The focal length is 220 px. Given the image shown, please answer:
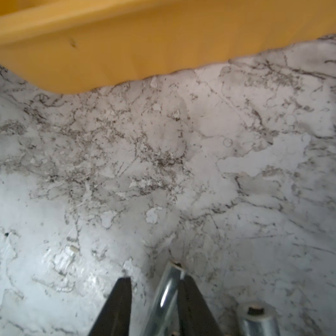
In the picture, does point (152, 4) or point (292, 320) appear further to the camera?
point (292, 320)

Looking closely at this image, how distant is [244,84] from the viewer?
4.87 inches

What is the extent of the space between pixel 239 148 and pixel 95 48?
0.083 m

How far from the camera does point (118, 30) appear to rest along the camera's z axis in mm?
77

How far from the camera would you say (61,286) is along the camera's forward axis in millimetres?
114

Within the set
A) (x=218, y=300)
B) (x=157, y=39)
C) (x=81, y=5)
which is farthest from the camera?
(x=218, y=300)

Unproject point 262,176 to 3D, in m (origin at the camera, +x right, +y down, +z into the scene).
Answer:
(0.049, 0.004, 0.116)

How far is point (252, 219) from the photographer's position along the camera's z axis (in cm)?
11.4

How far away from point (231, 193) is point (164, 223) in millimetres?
39

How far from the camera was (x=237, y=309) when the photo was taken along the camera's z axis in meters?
0.105

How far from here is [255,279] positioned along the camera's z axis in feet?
0.361

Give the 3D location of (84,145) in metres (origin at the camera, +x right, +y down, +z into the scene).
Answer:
(-0.049, -0.013, 0.124)

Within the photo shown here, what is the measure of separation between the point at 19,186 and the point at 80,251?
5.2 centimetres

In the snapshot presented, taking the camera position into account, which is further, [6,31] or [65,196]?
[65,196]

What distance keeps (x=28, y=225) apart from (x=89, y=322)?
0.198 ft

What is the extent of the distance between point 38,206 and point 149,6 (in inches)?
4.38

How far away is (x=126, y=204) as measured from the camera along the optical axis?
0.388ft

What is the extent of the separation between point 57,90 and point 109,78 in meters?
0.030

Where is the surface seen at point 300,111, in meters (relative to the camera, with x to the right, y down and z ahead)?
(0.070, -0.028, 0.120)

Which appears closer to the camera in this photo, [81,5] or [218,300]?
[81,5]

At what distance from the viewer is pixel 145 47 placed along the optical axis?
92 mm

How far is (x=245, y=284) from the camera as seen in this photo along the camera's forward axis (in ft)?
0.361

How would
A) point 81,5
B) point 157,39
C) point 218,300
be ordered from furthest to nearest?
point 218,300
point 157,39
point 81,5
